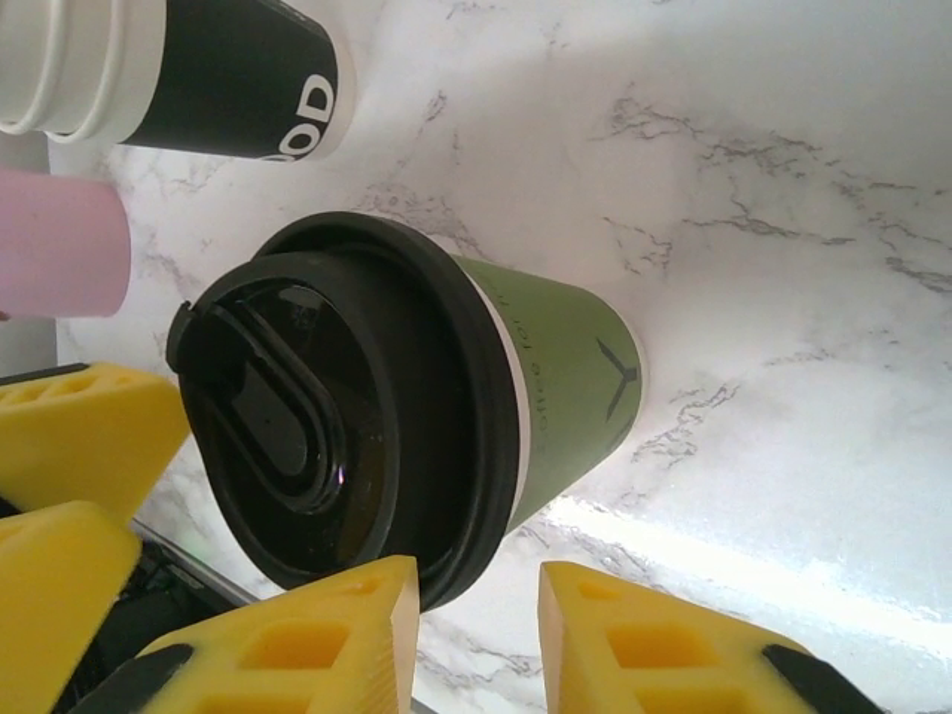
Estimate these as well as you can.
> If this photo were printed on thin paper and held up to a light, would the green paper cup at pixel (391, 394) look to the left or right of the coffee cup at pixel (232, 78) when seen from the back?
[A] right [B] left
[B] left
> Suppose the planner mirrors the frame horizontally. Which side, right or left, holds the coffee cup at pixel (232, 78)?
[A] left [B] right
[B] right
